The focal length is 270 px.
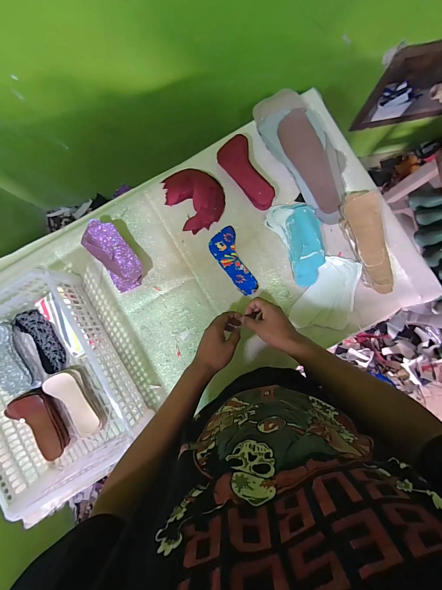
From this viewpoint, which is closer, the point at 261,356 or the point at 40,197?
the point at 261,356

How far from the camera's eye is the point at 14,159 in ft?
3.356

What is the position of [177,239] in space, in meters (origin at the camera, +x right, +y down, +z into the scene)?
(-0.113, -0.145, 0.701)

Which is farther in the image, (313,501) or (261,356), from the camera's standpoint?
(261,356)

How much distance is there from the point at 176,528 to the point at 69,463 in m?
0.621

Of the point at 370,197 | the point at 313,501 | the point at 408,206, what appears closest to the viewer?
the point at 313,501

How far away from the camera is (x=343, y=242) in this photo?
67.8cm

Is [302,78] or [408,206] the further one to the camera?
[408,206]

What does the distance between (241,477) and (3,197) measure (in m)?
1.420

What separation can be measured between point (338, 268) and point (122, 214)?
56.6 cm

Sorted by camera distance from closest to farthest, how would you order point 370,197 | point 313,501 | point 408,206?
point 313,501
point 370,197
point 408,206

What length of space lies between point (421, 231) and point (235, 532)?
49.87 inches

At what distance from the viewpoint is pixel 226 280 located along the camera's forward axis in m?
0.691

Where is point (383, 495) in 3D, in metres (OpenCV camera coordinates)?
(0.126, 0.154, 0.208)

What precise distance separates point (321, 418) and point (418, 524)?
165mm

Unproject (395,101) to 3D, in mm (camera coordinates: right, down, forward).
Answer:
(663, -731, 1023)

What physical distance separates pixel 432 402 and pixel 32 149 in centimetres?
203.2

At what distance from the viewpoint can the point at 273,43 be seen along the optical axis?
2.582 ft

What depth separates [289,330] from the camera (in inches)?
21.12

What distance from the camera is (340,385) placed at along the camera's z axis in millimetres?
454

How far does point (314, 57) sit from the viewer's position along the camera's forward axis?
0.827 meters

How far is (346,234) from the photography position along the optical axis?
656 millimetres

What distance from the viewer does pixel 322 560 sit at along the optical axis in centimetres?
17.6
